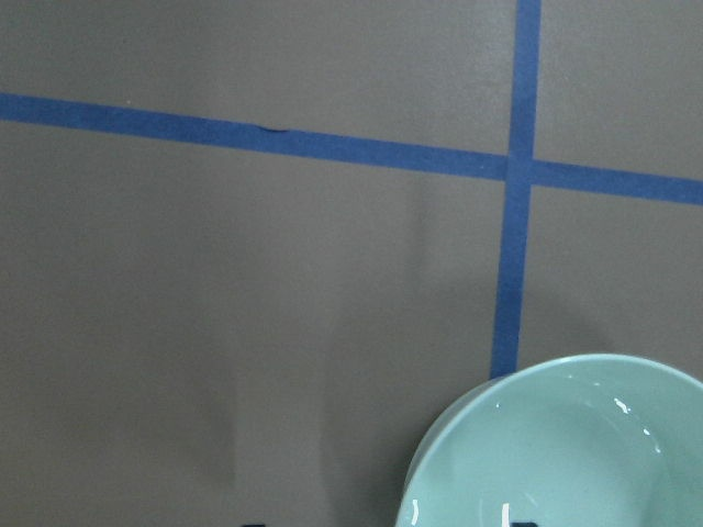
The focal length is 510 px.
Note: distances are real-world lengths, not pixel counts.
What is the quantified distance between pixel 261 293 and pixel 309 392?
0.040m

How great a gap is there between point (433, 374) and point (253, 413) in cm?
6.7

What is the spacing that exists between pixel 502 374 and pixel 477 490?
4.2 cm

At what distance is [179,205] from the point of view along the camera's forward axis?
0.612 feet

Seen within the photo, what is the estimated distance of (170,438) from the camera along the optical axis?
182 mm

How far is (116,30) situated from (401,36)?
0.349 feet

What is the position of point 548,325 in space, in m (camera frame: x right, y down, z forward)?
(0.074, 0.023, 0.192)

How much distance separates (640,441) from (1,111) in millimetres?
262

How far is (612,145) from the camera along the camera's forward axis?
19.8 centimetres

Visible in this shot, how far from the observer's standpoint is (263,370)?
18.5 centimetres

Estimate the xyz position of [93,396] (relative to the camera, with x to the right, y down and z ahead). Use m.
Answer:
(-0.092, 0.047, 0.181)

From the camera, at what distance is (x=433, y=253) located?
0.191 metres

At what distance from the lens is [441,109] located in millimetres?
195

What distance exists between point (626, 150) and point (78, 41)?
212 millimetres

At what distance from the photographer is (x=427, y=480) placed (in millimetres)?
179

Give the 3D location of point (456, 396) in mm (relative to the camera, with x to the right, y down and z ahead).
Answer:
(39, 49, 188)

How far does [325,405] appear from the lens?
0.609 ft

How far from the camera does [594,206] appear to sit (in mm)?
196
